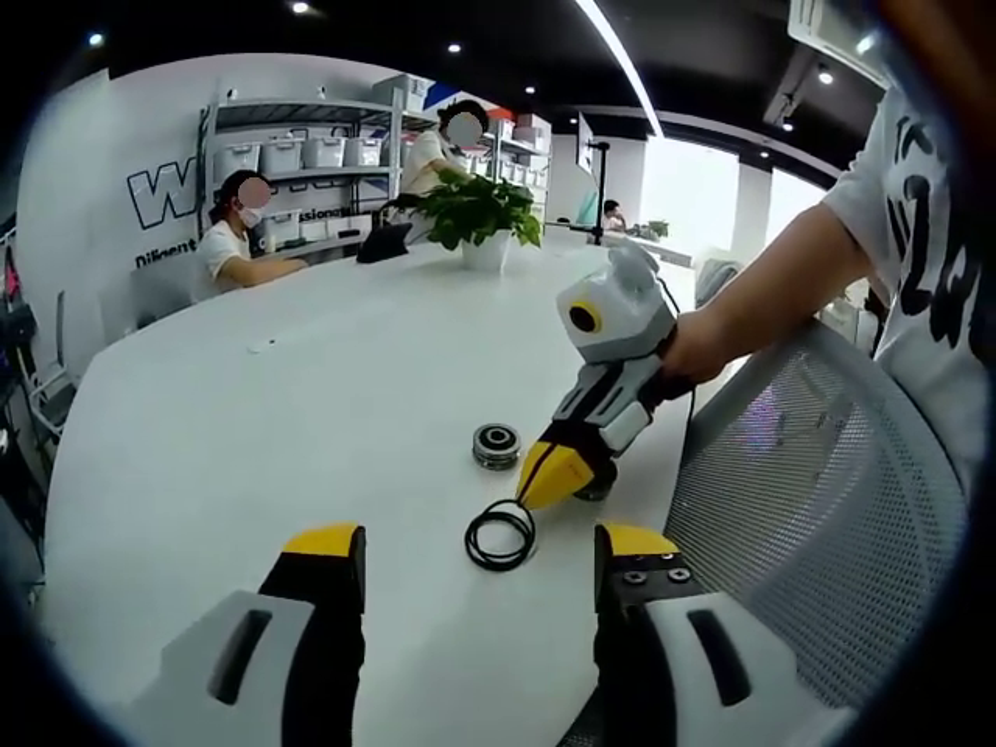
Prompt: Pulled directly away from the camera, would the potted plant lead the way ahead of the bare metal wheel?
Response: yes

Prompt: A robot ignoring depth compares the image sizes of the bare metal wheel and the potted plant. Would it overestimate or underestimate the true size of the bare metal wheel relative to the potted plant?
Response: overestimate

